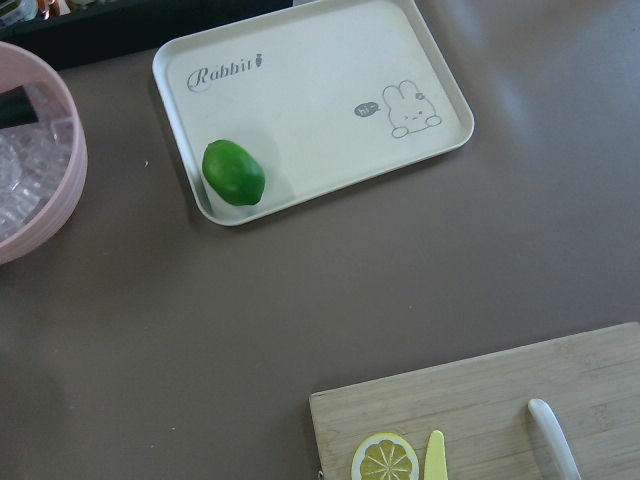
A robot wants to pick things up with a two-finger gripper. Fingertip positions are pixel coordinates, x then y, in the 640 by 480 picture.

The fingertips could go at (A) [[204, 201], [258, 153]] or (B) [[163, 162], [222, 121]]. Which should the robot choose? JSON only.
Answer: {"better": "A", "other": "misses"}

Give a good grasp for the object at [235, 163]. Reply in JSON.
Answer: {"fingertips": [[207, 201], [259, 157]]}

